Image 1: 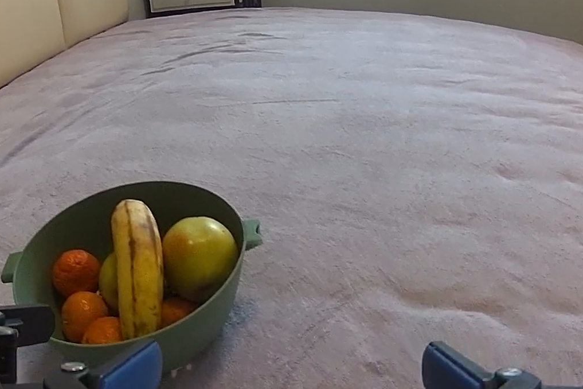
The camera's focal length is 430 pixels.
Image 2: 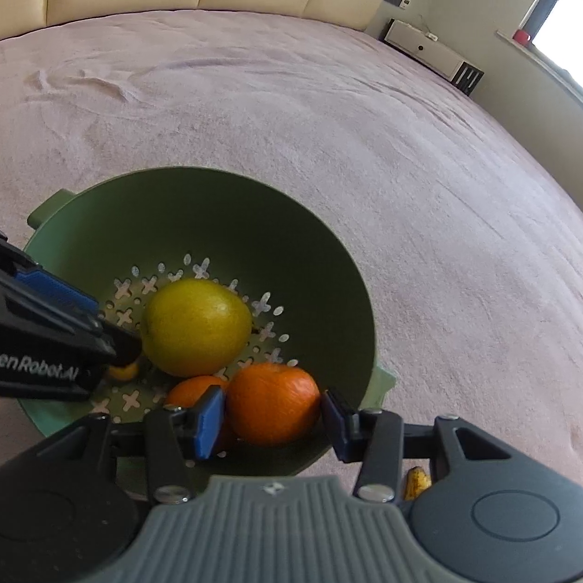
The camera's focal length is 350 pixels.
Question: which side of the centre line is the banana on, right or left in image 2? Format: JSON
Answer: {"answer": "right"}

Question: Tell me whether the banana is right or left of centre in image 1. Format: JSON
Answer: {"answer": "left"}

